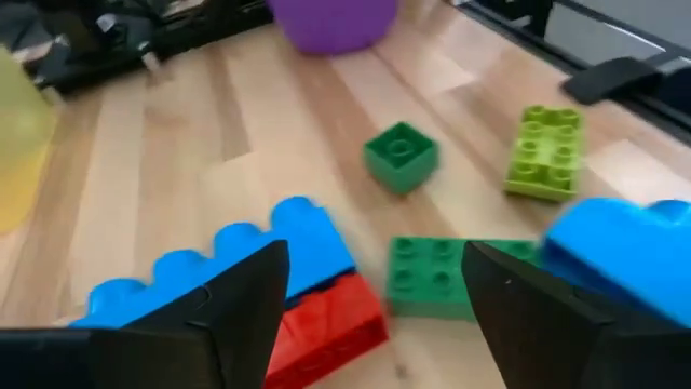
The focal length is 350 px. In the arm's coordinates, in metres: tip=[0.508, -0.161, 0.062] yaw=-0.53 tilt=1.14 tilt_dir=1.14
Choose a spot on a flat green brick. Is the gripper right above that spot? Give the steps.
Flat green brick: at (433, 275)
Spot straight below the gripper: (401, 340)
Offset right in the image ≈ 0.018 m
Offset up in the image ≈ 0.019 m
Image right, in the arm's axes = (cos(yaw), sin(yaw)) = (cos(-0.53), sin(-0.53)) = (0.863, -0.506)
Image up, in the arm's axes = (-sin(yaw), cos(yaw)) = (0.506, 0.863)
Move = offset right · image right + offset up · image up = 0.018 · (0.863, -0.506) + 0.019 · (0.506, 0.863) = (0.025, 0.007) m
Target = tip + move = (0.508, -0.161) + (0.025, 0.007) = (0.533, -0.154) m
Distance to move = √(0.025² + 0.007²) = 0.026 m
Lined up (within 0.02 m)? 0.026 ≥ 0.02, so no
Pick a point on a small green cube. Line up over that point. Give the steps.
Small green cube: at (402, 157)
Spot straight below the gripper: (401, 340)
Offset right in the image ≈ 0.013 m
Offset up in the image ≈ 0.092 m
Image right, in the arm's axes = (cos(yaw), sin(yaw)) = (cos(-0.53), sin(-0.53)) = (0.863, -0.506)
Image up, in the arm's axes = (-sin(yaw), cos(yaw)) = (0.506, 0.863)
Move = offset right · image right + offset up · image up = 0.013 · (0.863, -0.506) + 0.092 · (0.506, 0.863) = (0.058, 0.073) m
Target = tip + move = (0.508, -0.161) + (0.058, 0.073) = (0.566, -0.088) m
Distance to move = √(0.058² + 0.073²) = 0.093 m
Already lined up (within 0.02 m)? 0.093 ≥ 0.02, so no
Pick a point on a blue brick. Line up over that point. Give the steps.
Blue brick: at (313, 233)
Spot straight below the gripper: (401, 340)
Offset right in the image ≈ -0.032 m
Offset up in the image ≈ 0.035 m
Image right, in the arm's axes = (cos(yaw), sin(yaw)) = (cos(-0.53), sin(-0.53)) = (0.863, -0.506)
Image up, in the arm's axes = (-sin(yaw), cos(yaw)) = (0.506, 0.863)
Move = offset right · image right + offset up · image up = -0.032 · (0.863, -0.506) + 0.035 · (0.506, 0.863) = (-0.010, 0.046) m
Target = tip + move = (0.508, -0.161) + (-0.010, 0.046) = (0.498, -0.115) m
Distance to move = √((-0.010)² + 0.046²) = 0.047 m
Already lined up (within 0.02 m)? 0.047 ≥ 0.02, so no
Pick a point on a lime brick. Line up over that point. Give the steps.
Lime brick: at (545, 151)
Spot straight below the gripper: (401, 340)
Offset right in the image ≈ 0.087 m
Offset up in the image ≈ 0.082 m
Image right, in the arm's axes = (cos(yaw), sin(yaw)) = (cos(-0.53), sin(-0.53)) = (0.863, -0.506)
Image up, in the arm's axes = (-sin(yaw), cos(yaw)) = (0.506, 0.863)
Move = offset right · image right + offset up · image up = 0.087 · (0.863, -0.506) + 0.082 · (0.506, 0.863) = (0.117, 0.027) m
Target = tip + move = (0.508, -0.161) + (0.117, 0.027) = (0.625, -0.134) m
Distance to move = √(0.117² + 0.027²) = 0.120 m
Already lined up (within 0.02 m)? 0.120 ≥ 0.02, so no
